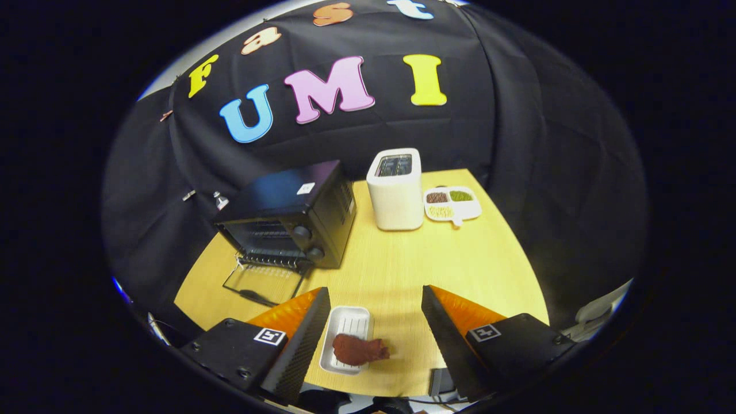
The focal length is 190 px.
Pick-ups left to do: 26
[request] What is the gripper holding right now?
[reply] Nothing, it's open and empty.
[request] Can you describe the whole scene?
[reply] A light wooden table holds a black oven with its door open, a white appliance, a divided white dish and a white tray with a reddish-brown drumstick-shaped item. Behind it hangs a black cloth with colourful letters on it. Two gripper fingers reach in from the bottom of the view.
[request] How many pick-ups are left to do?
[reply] There are 26 pick-ups left to do.
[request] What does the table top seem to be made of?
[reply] It looks like light-coloured wood.
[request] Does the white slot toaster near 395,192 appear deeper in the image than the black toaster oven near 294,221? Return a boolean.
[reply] true
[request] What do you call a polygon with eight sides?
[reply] An octagon.
